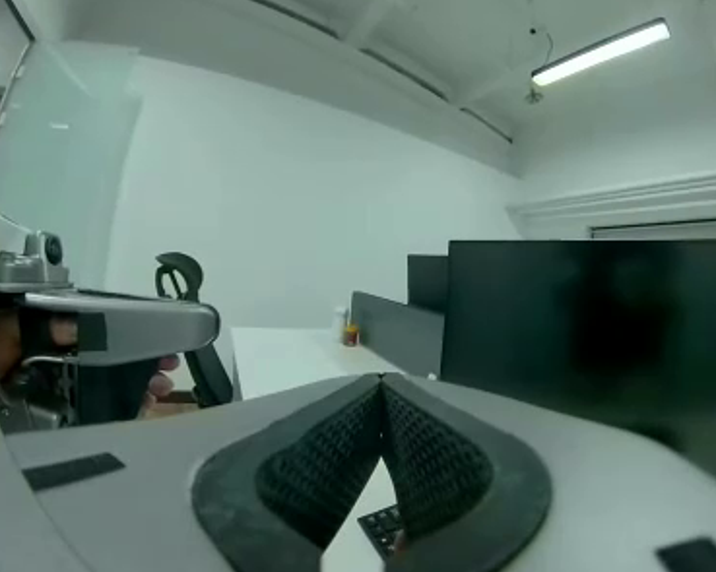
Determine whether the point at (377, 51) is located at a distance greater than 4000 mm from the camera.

Nope

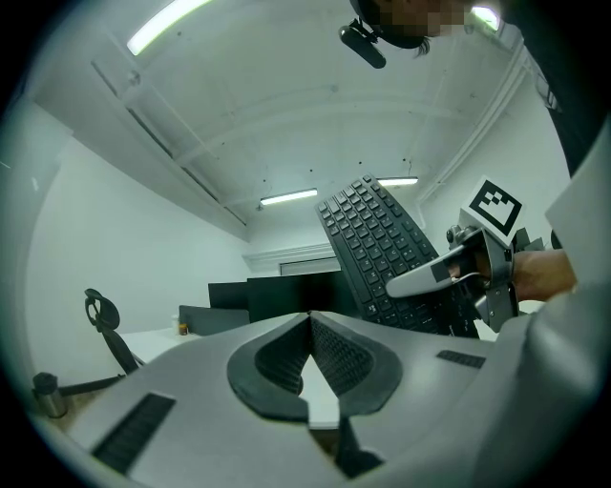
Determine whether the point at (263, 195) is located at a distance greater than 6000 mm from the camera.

Nope

